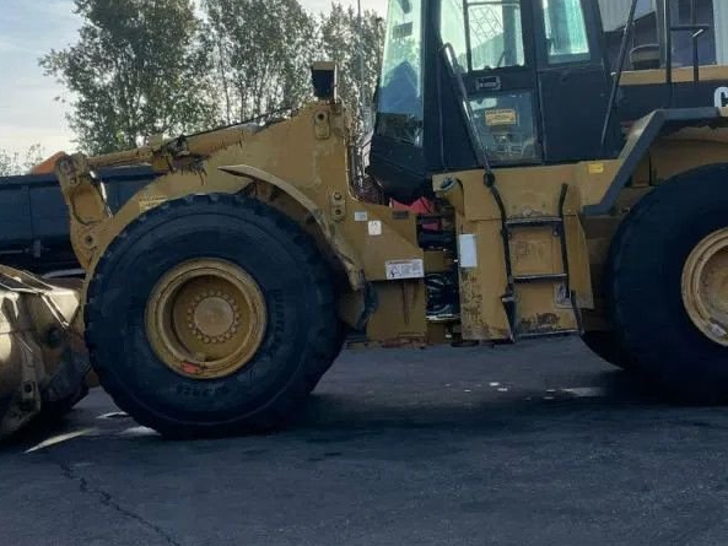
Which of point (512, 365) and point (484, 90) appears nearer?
point (484, 90)

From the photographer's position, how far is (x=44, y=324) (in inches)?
325

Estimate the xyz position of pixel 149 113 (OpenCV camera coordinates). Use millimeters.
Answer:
(-6695, -4984, 36668)

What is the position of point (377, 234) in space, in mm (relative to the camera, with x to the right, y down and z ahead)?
(89, -248, 7623)

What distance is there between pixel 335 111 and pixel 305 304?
1.35 m

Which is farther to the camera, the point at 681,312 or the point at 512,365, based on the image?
the point at 512,365

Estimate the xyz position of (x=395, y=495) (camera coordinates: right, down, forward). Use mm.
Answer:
(146, 1007, 5369)

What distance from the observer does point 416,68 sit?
25.4 feet

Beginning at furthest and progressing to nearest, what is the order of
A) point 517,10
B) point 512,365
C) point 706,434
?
point 512,365, point 517,10, point 706,434

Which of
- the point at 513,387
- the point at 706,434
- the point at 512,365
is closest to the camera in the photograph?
the point at 706,434

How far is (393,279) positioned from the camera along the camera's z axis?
760 centimetres

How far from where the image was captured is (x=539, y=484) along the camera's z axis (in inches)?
213

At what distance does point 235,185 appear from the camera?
7704 millimetres

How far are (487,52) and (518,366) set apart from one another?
407cm

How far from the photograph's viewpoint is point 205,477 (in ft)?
19.8

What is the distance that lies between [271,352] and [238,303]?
40cm

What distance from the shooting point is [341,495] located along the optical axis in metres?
5.44

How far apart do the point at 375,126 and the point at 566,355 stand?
14.4 ft

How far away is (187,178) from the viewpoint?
7759 mm

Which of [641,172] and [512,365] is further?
[512,365]

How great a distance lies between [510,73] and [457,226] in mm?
1078

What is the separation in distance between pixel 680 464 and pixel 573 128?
274cm

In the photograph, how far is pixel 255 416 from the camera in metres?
7.17
